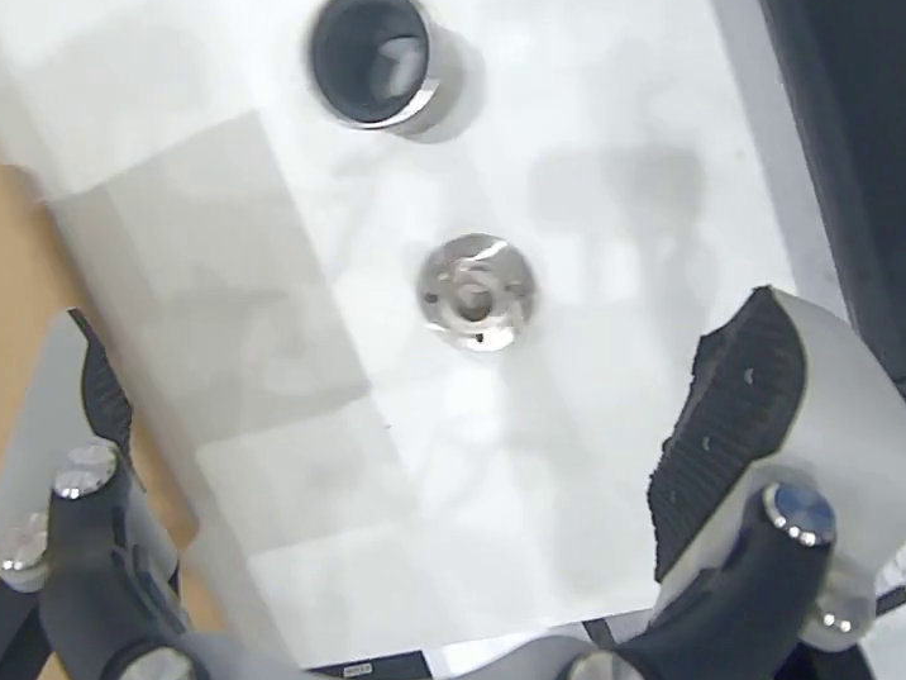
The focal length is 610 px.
Q1. How much jaw opening does the small metal disc at pixel (480, 296) require in cm? Digits only.
A1. 5.6

Q2. Camera-to-short metal cup at pixel (380, 62) range in cm? Digits only.
A2. 25.2

Q3. What's the distance to the small metal disc at pixel (480, 296) from the camera position in cm? Digits only.
A3. 29.2

Q4. Can you estimate how far the small metal disc at pixel (480, 296) is from the short metal cup at pixel (380, 62) in cm? Digits only.
A4. 11.6

